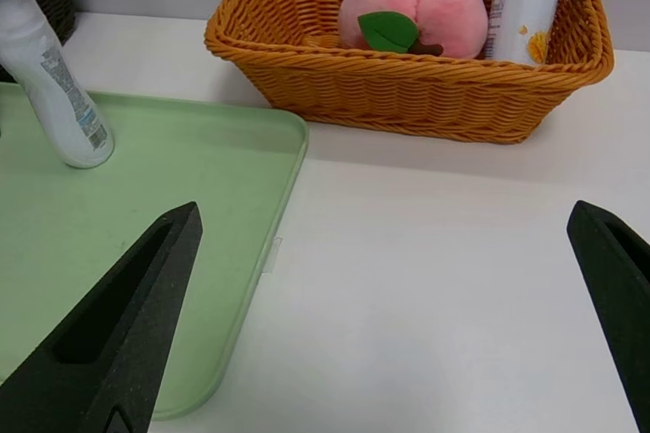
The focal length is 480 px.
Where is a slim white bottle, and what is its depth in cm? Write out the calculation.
Pixel: (9, 28)
Edges: (11, 73), (59, 42)
Apparent span = √((59 - 11)² + (73 - 42)²) = 57 px
Physical span ≈ 3.8 cm
Distance from the camera = focal length × physical span / apparent span = 480 × 3.8 / 57 = 32.0 cm
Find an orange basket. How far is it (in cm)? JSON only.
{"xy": [474, 100], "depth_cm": 35.0}
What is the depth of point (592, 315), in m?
0.30
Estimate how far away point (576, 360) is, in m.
0.28
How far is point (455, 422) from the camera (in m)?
0.26
